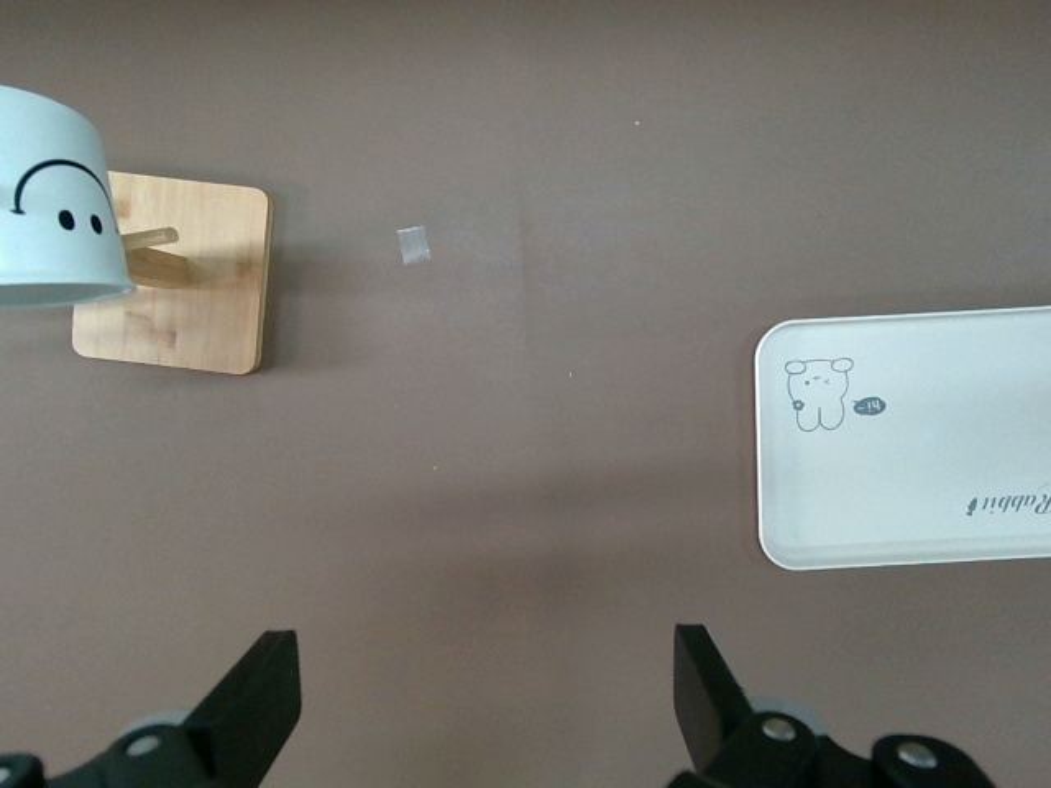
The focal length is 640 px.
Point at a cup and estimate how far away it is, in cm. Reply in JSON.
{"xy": [58, 197], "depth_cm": 28.4}
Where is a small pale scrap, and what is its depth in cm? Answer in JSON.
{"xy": [417, 245], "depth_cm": 54.6}
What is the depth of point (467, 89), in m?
0.54
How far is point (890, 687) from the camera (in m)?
0.57
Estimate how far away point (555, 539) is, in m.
0.56
